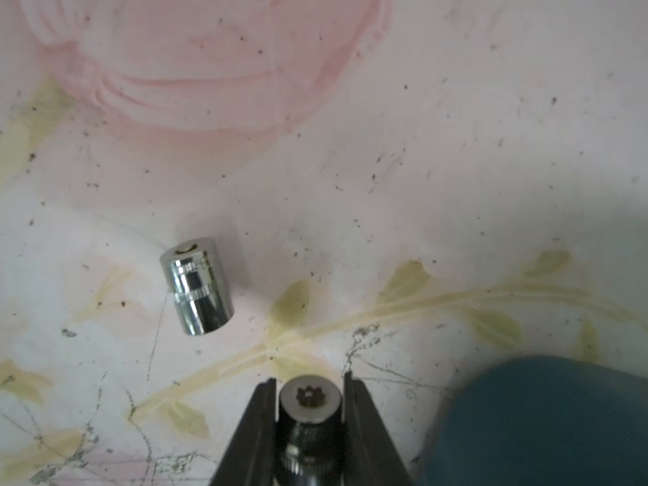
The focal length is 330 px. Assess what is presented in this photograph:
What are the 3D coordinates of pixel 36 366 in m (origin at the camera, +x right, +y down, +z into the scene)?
(-0.108, 0.043, 0.121)

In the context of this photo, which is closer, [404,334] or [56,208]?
[56,208]

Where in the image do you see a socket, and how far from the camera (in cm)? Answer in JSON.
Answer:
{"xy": [309, 431], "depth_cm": 8.3}

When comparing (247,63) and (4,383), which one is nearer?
(247,63)

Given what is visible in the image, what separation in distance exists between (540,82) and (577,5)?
25mm

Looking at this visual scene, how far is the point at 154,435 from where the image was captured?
0.444 feet

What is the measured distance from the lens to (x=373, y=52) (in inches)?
4.08

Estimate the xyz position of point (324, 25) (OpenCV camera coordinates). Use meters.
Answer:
(0.000, -0.065, 0.100)

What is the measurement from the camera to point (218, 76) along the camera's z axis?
100mm

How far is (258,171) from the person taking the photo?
0.361 ft

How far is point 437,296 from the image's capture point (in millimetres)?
132

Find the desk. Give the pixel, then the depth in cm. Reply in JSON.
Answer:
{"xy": [506, 135], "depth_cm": 11.7}

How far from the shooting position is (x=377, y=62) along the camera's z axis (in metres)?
0.105

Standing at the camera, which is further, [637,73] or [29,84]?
[637,73]

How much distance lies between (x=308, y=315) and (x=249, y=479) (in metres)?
0.065

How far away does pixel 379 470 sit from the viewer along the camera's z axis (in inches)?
2.65

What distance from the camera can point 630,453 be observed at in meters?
0.095

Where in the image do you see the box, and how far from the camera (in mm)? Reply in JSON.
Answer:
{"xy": [581, 436], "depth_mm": 104}

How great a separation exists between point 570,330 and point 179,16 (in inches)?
7.23

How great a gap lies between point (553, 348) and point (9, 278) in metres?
0.211
